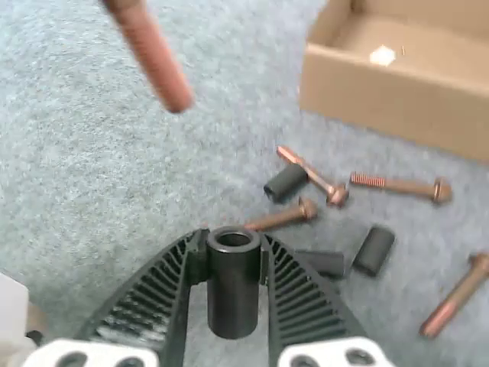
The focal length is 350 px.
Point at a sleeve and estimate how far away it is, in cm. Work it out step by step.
Location: (232, 290)
Opposite edges: (234, 226), (234, 339)
Apparent size = 339 − 226 = 113 px
Real size ≈ 4.3 cm
Depth = focal length × real size / apparent size = 350 × 4.3 / 113 = 13.3 cm
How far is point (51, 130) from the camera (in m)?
0.322
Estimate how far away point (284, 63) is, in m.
0.362
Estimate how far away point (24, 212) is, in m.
0.276
